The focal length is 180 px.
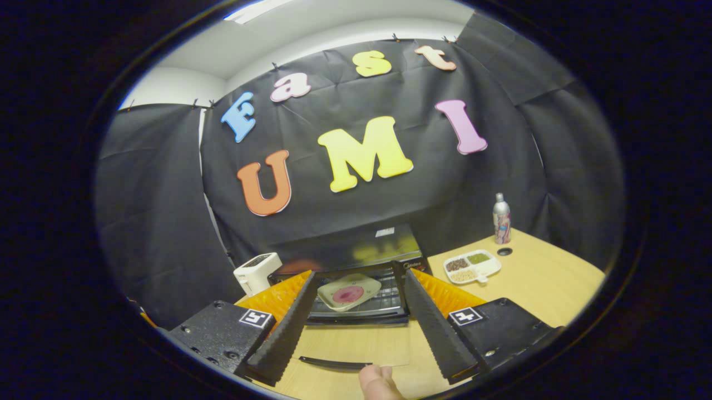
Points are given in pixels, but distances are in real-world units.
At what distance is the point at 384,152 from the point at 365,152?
0.247 feet

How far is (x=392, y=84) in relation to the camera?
2.070 feet

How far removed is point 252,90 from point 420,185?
1107 millimetres

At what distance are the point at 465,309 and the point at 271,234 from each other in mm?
802

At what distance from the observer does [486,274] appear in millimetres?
347

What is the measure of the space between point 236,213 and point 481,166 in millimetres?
1159

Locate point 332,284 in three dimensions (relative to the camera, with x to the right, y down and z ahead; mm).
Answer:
(-68, 262, 454)

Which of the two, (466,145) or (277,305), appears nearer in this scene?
(277,305)

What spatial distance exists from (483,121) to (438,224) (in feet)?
1.889

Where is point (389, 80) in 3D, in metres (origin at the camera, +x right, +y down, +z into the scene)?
(0.150, -0.651, 0.629)

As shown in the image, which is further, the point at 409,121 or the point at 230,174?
the point at 230,174

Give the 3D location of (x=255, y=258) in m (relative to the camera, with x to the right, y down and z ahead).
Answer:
(-0.457, 0.281, 0.669)

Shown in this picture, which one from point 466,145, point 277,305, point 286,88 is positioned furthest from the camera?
point 286,88

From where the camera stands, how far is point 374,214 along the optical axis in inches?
27.19

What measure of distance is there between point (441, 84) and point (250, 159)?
1017mm

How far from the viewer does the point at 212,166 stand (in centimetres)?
72.3

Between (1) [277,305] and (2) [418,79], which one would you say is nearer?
(1) [277,305]

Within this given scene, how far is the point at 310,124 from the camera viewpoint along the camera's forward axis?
0.701m

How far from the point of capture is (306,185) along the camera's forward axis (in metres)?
0.714

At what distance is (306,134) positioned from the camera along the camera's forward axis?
0.706 meters

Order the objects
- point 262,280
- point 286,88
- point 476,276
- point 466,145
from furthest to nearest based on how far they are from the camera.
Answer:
point 286,88
point 466,145
point 262,280
point 476,276

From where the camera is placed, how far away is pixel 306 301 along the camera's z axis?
0.359ft

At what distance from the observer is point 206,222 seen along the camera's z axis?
704 mm
